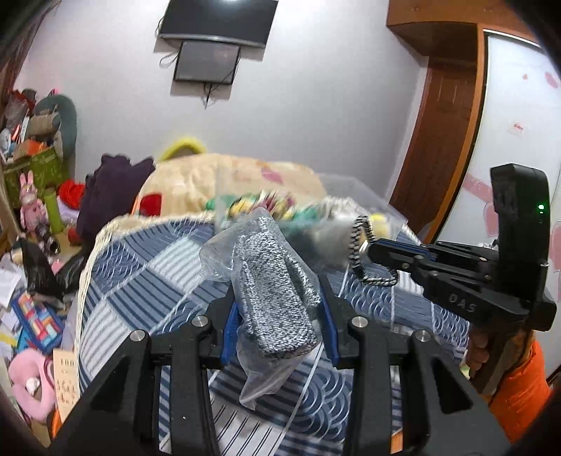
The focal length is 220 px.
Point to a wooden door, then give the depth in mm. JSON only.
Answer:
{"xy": [445, 140], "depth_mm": 1513}

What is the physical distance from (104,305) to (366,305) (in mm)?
300

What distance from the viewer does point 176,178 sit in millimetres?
629

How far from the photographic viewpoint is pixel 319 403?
0.14m

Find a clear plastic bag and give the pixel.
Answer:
(276, 298)

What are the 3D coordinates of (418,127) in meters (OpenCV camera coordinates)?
(1.489, -1.079, 1.810)

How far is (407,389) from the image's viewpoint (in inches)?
2.01

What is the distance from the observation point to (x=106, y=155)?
1.926 ft

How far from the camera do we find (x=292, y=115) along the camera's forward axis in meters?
1.49

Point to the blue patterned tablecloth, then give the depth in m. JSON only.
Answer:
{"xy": [147, 266], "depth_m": 0.225}

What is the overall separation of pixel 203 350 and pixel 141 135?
1580mm

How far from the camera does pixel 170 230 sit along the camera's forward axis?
29.0 centimetres

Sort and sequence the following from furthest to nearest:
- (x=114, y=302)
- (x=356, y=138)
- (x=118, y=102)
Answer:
(x=356, y=138)
(x=118, y=102)
(x=114, y=302)

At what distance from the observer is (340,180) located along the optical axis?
0.39 m

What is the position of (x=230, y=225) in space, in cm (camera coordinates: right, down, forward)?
(-4.7, -0.2, 19.8)

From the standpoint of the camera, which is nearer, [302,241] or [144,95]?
[302,241]

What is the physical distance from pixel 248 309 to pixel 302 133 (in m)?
1.71

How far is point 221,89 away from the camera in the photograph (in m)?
1.20

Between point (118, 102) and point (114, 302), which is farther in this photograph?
point (118, 102)

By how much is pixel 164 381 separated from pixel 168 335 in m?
0.10
